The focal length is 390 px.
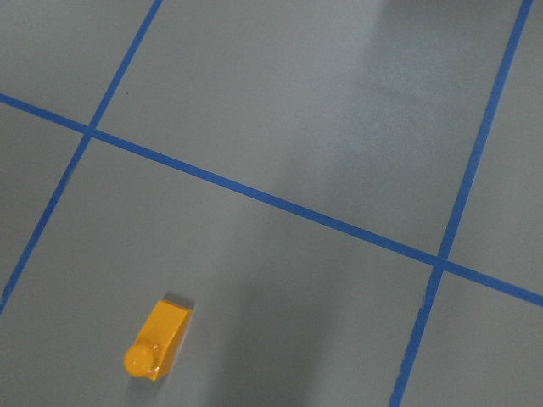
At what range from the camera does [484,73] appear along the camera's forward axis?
41.6 cm

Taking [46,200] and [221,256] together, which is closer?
[221,256]

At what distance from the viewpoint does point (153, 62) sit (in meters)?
0.46

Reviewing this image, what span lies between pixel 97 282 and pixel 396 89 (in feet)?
1.23

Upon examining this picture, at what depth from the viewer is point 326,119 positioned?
1.382 ft

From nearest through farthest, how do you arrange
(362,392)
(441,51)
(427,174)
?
(362,392), (427,174), (441,51)

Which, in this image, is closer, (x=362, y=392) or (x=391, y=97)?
(x=362, y=392)

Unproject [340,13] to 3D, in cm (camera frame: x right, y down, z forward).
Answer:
(7.8, -21.6, 44.7)

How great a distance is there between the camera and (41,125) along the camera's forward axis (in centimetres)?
45.3

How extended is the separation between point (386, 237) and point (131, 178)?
0.28m

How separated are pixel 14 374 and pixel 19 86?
0.32 metres

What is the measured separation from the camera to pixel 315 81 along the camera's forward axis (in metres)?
0.43

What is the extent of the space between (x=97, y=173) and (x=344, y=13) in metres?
0.33

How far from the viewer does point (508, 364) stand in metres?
0.35

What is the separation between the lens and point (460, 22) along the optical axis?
1.413ft

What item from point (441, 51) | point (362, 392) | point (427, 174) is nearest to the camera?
point (362, 392)

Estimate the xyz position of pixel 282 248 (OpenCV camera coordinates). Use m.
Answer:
(0.010, 0.046, 0.397)

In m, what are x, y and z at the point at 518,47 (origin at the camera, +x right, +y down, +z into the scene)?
(0.264, -0.167, 0.419)

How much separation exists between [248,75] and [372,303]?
0.914ft

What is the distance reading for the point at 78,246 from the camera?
0.42m

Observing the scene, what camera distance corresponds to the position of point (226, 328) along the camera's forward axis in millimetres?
386

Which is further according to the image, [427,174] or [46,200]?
[46,200]

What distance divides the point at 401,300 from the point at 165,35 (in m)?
0.39
